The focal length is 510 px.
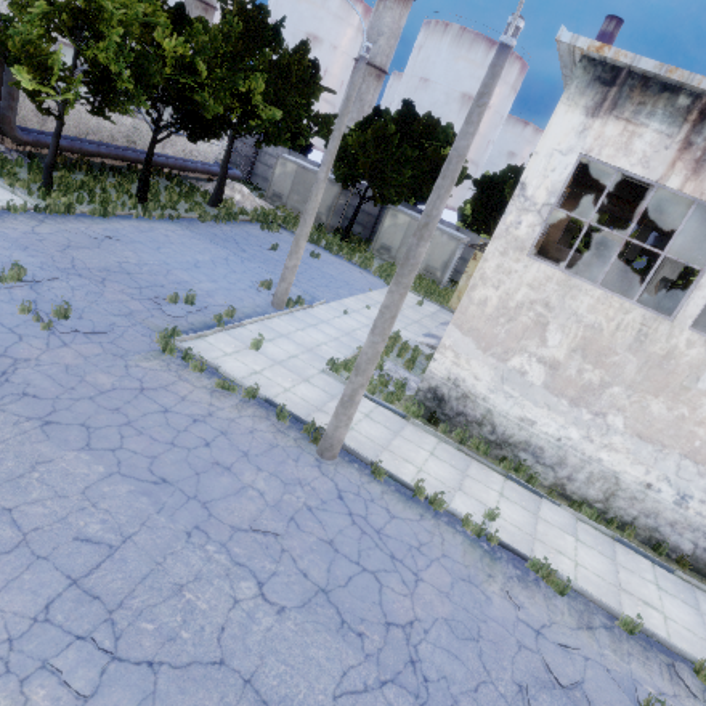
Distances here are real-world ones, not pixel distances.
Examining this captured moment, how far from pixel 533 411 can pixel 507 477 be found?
1.91 m

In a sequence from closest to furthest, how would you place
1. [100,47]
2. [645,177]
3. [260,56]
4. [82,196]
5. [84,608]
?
1. [84,608]
2. [645,177]
3. [100,47]
4. [82,196]
5. [260,56]

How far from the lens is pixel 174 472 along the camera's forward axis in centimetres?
925

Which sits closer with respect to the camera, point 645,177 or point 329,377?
point 645,177

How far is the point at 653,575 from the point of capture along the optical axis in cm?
1223

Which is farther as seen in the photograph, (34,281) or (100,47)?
(100,47)

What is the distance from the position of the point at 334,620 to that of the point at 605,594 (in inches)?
258

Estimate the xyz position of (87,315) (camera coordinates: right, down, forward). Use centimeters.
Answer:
(-674, -95, 1312)

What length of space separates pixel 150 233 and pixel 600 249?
28.8 meters

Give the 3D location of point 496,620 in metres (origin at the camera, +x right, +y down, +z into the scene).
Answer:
(2.54, 4.71, 8.97)

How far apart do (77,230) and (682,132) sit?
1814 cm

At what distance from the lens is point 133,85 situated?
1919 cm

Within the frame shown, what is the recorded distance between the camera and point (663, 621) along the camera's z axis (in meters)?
10.7

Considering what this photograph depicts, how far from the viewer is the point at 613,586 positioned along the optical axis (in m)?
11.2

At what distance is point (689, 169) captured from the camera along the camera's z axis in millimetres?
11394

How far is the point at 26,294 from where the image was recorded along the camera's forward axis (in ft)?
42.3

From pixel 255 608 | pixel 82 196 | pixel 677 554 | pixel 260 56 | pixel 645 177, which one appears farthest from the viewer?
pixel 260 56

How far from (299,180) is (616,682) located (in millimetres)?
33570

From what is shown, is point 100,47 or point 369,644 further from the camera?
point 100,47

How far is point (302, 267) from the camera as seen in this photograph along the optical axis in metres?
25.2

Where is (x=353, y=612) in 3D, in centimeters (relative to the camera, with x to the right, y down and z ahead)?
(2, 406, 798)

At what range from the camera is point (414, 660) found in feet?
25.0

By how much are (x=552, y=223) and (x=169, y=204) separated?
2081 centimetres
